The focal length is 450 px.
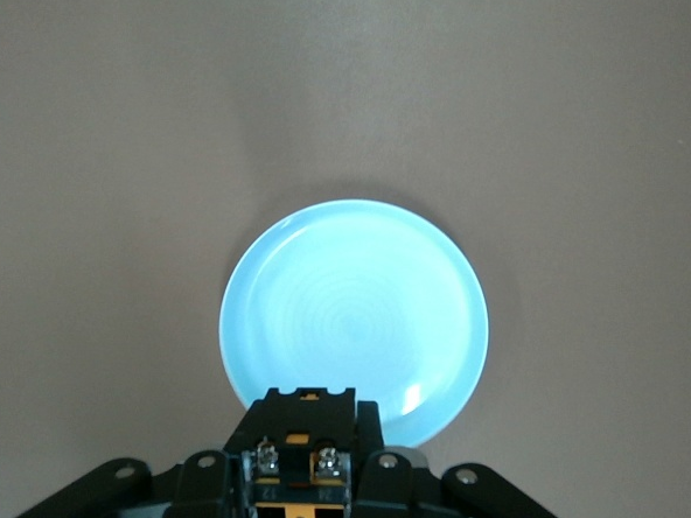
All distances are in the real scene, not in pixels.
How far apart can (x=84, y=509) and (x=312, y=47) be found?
0.290m

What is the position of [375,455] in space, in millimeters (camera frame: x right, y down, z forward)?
(8, 53, 119)

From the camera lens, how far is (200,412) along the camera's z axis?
1.122 feet

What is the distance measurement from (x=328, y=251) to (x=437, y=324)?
93 millimetres

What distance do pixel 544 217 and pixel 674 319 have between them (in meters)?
0.122

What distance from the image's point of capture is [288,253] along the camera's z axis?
318mm

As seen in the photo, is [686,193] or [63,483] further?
[63,483]

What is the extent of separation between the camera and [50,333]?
336 mm

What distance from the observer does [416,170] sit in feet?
1.033

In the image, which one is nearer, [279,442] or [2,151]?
[279,442]

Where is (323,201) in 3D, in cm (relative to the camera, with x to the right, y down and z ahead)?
(-1.5, -4.0, 31.9)

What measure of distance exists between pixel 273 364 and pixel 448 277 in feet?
0.463

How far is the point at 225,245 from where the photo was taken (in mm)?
325

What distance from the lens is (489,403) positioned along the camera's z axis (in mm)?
336

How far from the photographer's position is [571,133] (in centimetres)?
30.9

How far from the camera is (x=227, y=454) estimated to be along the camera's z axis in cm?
12.0

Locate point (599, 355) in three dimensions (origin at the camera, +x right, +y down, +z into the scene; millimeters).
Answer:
(186, 71, 329)

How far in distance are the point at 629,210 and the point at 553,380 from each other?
5.22 inches

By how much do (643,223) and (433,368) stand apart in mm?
178

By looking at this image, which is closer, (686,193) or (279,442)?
(279,442)

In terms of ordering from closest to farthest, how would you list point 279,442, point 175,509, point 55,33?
point 175,509 → point 279,442 → point 55,33

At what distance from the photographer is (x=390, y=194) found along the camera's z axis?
0.317m

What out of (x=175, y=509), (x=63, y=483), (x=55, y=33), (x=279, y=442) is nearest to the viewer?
(x=175, y=509)
